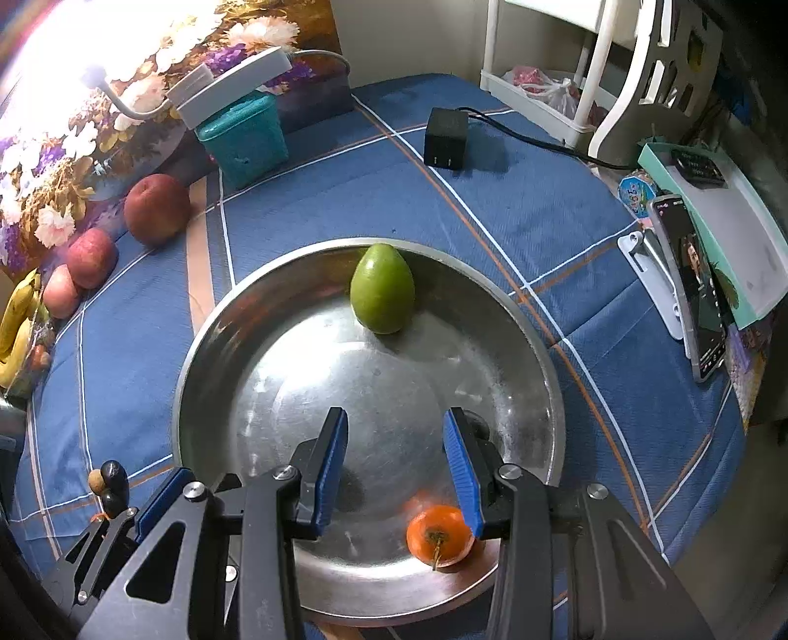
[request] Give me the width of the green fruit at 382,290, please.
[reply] Something like 4 cm.
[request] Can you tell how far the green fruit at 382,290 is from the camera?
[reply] The depth is 16 cm.
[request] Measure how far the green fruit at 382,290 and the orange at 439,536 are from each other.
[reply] Around 13 cm, point to point.
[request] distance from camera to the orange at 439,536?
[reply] About 13 cm.
